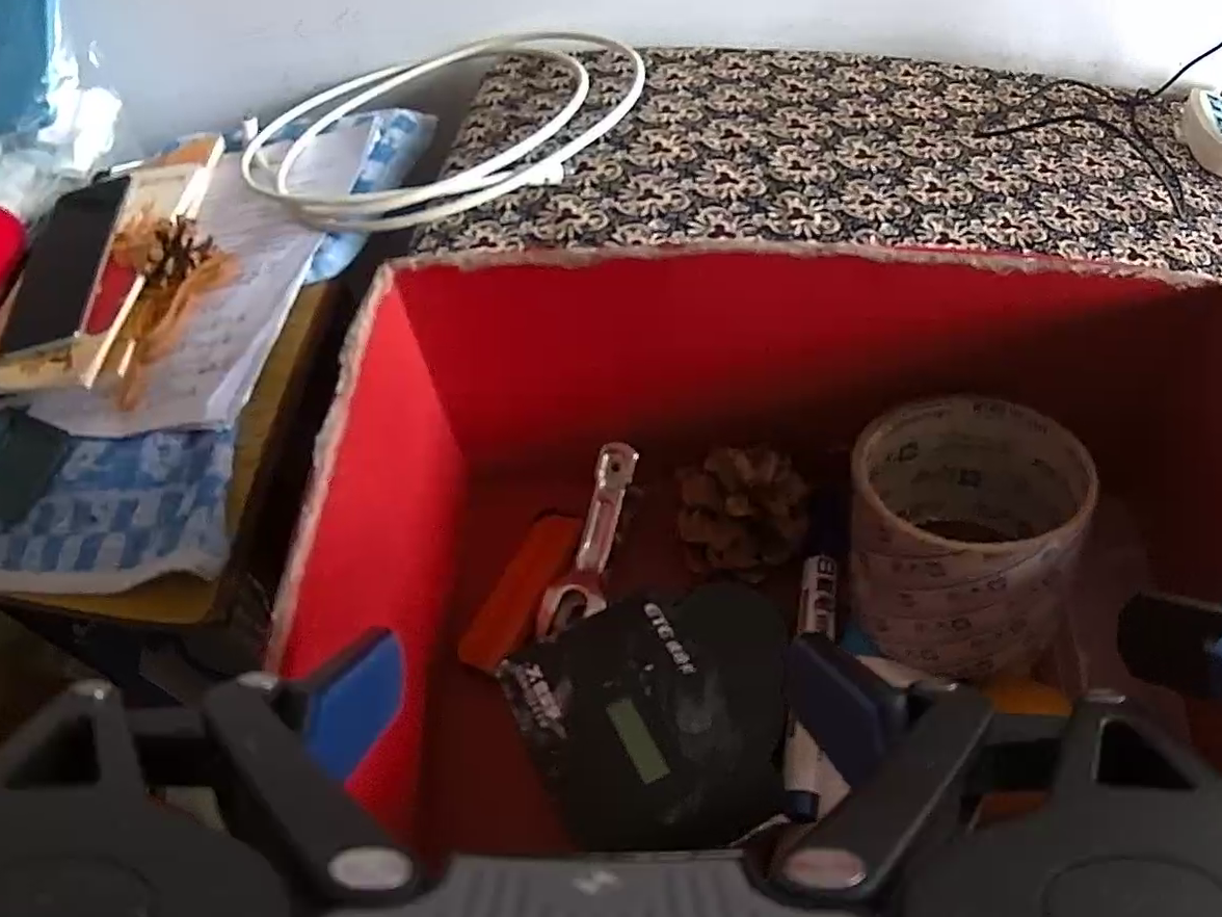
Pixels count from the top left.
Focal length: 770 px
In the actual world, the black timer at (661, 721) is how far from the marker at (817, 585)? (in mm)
79 mm

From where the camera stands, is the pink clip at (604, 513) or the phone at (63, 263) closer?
the pink clip

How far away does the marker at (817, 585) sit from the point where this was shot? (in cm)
26.6 cm

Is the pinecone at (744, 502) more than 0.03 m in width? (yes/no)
yes

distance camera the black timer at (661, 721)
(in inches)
8.9 in

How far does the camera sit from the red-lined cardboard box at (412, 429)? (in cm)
24.6 cm

